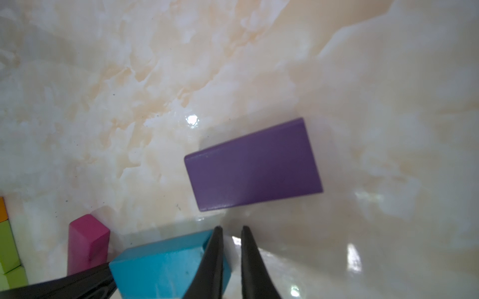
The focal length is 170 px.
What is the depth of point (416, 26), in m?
0.061
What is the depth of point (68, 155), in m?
0.148
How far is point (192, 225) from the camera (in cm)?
11.0
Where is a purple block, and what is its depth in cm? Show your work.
Position in the image: (254, 166)
Edge pixels: (192, 188), (313, 154)
Size in the image = √((313 − 192)² + (188 − 154)²) = 126 px
True size ≈ 6.0 cm
Depth = focal length × true size / size in the image = 170 × 6.0 / 126 = 8.1 cm
